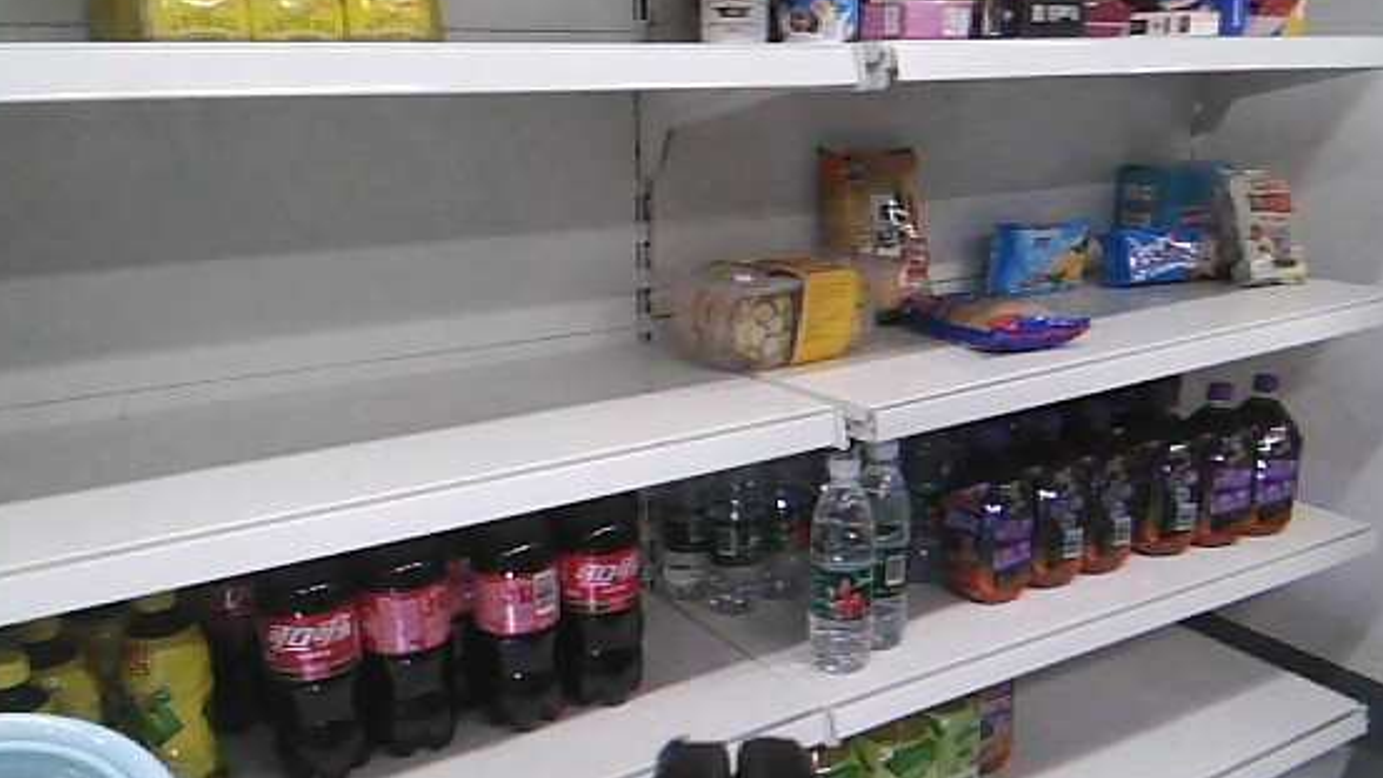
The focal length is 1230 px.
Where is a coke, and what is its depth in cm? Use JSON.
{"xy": [598, 534], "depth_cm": 111.5}
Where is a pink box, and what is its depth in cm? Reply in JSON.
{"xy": [921, 16], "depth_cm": 107.0}
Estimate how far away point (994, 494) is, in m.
1.335
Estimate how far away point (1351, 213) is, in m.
1.726
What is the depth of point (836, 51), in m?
0.944
